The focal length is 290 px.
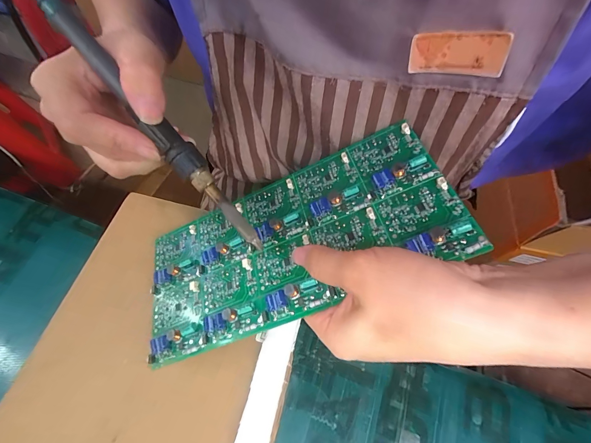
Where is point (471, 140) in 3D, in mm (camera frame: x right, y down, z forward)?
(119, -55, 194)

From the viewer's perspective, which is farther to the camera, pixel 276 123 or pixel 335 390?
pixel 276 123

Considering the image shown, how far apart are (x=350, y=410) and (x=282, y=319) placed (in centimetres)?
9.4

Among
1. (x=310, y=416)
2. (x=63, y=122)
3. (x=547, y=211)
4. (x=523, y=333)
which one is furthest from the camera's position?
(x=547, y=211)

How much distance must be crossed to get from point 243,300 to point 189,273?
0.058 m

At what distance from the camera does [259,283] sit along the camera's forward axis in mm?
196

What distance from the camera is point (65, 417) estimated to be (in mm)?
205

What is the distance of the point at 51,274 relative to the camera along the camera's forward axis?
248 mm

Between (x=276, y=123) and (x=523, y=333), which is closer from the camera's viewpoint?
(x=523, y=333)

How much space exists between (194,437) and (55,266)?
0.186m

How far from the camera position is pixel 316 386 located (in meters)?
0.215

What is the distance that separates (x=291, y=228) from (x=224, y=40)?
14.6 cm

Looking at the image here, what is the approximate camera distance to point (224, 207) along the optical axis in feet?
0.586

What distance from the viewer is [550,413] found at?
207 mm

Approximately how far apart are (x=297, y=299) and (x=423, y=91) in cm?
15.7

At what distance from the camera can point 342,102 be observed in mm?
205

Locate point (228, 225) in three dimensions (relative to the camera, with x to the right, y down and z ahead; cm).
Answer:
(-5.4, 0.3, 23.1)

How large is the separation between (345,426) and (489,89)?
237 mm

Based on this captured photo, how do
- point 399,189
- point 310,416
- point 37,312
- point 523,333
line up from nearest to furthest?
point 523,333, point 399,189, point 310,416, point 37,312

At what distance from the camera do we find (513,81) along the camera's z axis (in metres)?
0.159

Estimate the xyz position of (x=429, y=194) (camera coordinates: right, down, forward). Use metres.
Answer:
(0.082, -0.017, 0.177)

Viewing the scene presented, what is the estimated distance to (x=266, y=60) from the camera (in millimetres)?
220

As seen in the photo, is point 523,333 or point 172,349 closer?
point 523,333
